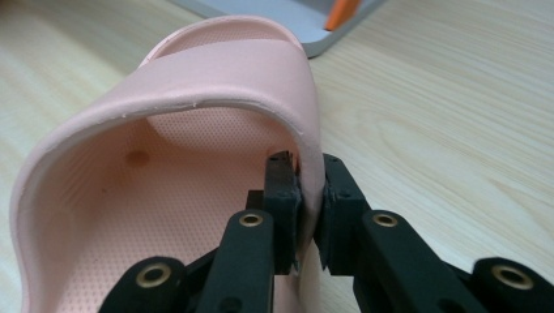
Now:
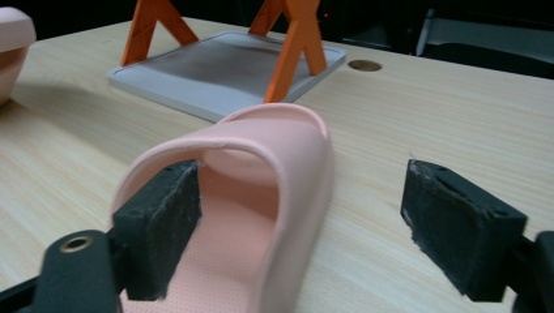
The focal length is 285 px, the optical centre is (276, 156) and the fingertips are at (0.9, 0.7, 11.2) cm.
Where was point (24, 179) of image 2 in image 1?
[26, 100]
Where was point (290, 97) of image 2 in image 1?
[358, 16]
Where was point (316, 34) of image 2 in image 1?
out of view
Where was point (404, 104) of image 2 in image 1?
[502, 40]
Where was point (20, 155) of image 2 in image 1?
[18, 67]
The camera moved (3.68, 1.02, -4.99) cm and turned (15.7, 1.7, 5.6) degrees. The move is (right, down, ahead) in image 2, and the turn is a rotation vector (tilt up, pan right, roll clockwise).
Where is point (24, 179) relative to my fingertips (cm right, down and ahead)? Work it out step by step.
Match in image 1: (26, 100)
Lens distortion: small
Without the rotation = (26, 100) rotated by (-15.7, -1.7, -5.6) degrees = (11, 204)
Shift in y = 204 - 179 = 25 px
Pixels from centre = 204 - 156 = 48 px
Depth = (focal length * move down - pixels from centre * move ahead) / shift = (285 * 1.02 - 48 * (-4.99)) / 25 = (290.7 - (-239.52)) / 25 = 530.22 / 25 = 21.2 cm
Right of the camera ~ -19.0 cm
Down from the camera ~ 1.7 cm
From the fingertips = (right, down, depth) - fingertips = (-19.0, 1.7, 21.2) - (0.9, 0.7, 11.2) = (-19.9, 1.0, 10.0) cm
Between the fingers? no
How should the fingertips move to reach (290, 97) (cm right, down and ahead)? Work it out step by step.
Match in image 1: (358, 16)
Lens distortion: small
Without the rotation = (358, 16) rotated by (-15.7, -1.7, -5.6) degrees = (333, 98)
Shift in x = 333 - 290 = 43 px
Pixels from centre = 333 - 276 = 57 px
Depth = (focal length * move right - pixels from centre * move ahead) / shift = (285 * 3.68 - 57 * (-4.99)) / 43 = (1048.8 - (-284.43)) / 43 = 1333.23 / 43 = 31.0 cm
Right of the camera = (x - centre x) * depth / focal length = (290 - 276) * 31.0 / 285 = 1.5 cm
Down from the camera = (y - centre y) * depth / focal length = (97 - 156) * 31.0 / 285 = -6.4 cm
From the fingertips = (right, down, depth) - fingertips = (1.5, -6.4, 31.0) - (0.9, 0.7, 11.2) = (0.6, -7.1, 19.8) cm
Between the fingers? no
